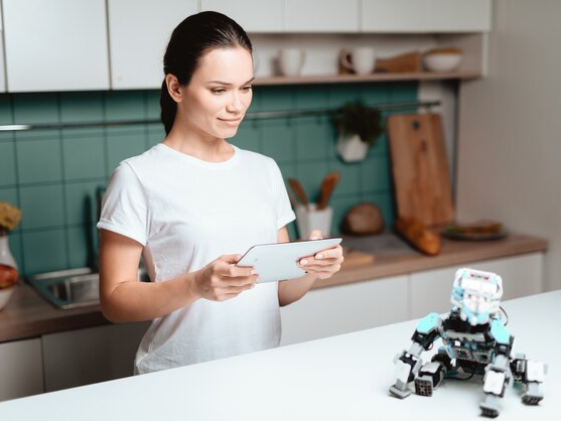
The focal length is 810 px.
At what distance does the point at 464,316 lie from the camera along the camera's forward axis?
4.48 ft

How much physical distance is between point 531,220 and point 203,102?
1.92 m

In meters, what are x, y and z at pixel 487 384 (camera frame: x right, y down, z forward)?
(0.34, 0.28, 1.32)

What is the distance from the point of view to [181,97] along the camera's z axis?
5.81ft

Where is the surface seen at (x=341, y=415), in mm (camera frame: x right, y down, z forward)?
(99, 331, 1304)

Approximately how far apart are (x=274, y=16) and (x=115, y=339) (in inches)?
47.7

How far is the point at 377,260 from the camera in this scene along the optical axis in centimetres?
292

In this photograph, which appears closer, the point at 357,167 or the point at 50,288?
the point at 50,288

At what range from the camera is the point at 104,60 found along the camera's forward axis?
252cm

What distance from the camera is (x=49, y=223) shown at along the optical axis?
2799mm

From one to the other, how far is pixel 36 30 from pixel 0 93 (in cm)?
34

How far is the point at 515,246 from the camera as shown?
10.2ft

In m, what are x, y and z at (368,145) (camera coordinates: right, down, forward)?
(0.37, -0.27, 3.37)

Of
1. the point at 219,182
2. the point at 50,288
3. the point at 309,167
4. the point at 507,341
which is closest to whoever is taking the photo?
the point at 507,341

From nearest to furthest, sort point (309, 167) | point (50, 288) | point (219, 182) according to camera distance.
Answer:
point (219, 182)
point (50, 288)
point (309, 167)

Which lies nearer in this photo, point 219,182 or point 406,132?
point 219,182

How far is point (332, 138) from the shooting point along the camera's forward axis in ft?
11.1

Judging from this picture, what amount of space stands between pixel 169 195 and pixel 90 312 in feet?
2.39

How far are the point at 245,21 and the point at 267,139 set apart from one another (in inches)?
23.9

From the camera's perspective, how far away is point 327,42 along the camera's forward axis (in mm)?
3260

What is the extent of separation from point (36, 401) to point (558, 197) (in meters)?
2.28

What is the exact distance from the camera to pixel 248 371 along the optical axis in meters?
1.50

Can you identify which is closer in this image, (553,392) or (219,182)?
(553,392)
